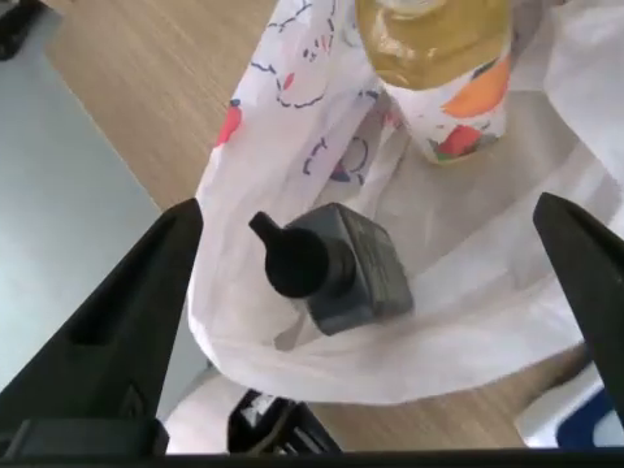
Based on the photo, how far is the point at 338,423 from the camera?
0.925 feet

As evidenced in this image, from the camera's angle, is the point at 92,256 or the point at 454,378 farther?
the point at 92,256

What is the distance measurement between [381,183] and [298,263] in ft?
0.390

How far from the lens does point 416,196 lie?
0.921 feet

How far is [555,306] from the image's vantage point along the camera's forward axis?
19.0 centimetres

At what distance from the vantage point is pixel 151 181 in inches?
14.75

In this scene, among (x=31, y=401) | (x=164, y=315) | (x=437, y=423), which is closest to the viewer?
(x=31, y=401)

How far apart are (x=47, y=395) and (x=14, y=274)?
1769 mm

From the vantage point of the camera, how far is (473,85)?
0.653 ft

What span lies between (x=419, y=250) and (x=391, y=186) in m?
0.049

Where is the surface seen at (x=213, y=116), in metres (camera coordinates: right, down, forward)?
(-0.082, -0.099, 0.361)

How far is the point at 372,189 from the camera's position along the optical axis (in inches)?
11.56

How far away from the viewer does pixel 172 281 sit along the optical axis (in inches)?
4.02

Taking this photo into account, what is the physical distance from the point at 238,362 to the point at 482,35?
0.192m

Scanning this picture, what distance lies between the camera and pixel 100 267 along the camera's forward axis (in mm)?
1411

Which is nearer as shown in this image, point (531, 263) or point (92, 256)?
point (531, 263)

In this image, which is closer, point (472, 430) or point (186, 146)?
point (472, 430)

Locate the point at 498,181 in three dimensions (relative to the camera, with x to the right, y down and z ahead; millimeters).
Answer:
(114, -32, 252)

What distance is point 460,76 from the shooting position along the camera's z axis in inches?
7.53

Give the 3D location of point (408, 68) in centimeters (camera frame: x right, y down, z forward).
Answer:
(4.3, -7.4, 18.5)

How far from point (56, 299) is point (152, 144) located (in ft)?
4.296

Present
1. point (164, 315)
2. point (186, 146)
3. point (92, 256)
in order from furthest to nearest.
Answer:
1. point (92, 256)
2. point (186, 146)
3. point (164, 315)
